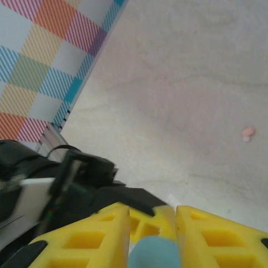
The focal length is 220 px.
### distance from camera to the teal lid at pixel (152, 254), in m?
0.105

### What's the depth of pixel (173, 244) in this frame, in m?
0.113

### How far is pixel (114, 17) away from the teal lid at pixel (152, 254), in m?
0.733

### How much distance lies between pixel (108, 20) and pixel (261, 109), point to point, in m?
0.545

